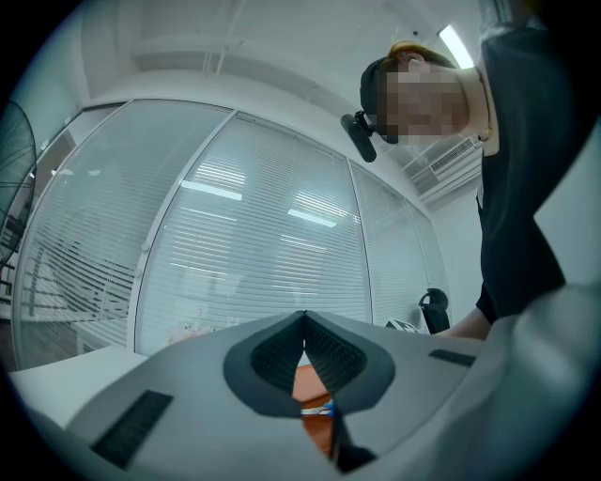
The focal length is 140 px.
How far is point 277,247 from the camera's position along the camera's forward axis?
1.992ft

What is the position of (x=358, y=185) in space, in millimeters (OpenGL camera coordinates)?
(463, 443, -1060)

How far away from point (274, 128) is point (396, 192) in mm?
1441

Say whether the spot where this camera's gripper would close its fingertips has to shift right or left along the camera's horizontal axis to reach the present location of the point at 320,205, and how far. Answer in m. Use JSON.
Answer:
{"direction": "right", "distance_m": 0.106}

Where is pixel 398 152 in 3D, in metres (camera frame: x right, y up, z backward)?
(1.552, 1.396, -1.781)

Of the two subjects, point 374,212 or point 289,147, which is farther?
point 374,212

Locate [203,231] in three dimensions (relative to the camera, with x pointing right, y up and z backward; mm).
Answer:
(-385, 34, -494)

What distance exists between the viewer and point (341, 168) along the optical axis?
41.24 inches

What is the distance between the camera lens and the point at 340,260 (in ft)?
2.384

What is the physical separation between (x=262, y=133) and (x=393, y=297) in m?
1.421

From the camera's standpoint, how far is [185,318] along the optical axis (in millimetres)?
375

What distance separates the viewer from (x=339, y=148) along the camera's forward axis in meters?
1.126

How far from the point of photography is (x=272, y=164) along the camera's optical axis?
75.6 cm

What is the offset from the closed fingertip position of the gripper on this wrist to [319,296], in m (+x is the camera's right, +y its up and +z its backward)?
(0.076, -0.201, -0.502)

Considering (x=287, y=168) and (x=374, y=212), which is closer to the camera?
(x=287, y=168)

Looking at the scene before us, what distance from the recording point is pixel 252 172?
679mm

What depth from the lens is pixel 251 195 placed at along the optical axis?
0.633 meters

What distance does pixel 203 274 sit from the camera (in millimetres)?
450

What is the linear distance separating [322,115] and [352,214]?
4.440 feet

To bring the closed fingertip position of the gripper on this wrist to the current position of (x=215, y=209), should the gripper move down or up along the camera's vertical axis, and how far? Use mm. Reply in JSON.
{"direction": "up", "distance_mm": 186}

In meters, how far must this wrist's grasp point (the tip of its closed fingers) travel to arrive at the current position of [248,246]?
0.499

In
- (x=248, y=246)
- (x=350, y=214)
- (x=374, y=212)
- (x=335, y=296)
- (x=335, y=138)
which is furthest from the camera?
(x=335, y=138)

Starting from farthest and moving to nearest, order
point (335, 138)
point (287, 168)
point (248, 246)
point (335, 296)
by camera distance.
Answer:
point (335, 138) → point (287, 168) → point (335, 296) → point (248, 246)

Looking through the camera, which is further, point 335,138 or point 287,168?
point 335,138

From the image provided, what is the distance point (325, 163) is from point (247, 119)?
0.667 metres

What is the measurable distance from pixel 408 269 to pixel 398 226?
0.391 m

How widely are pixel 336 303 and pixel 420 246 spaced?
1308mm
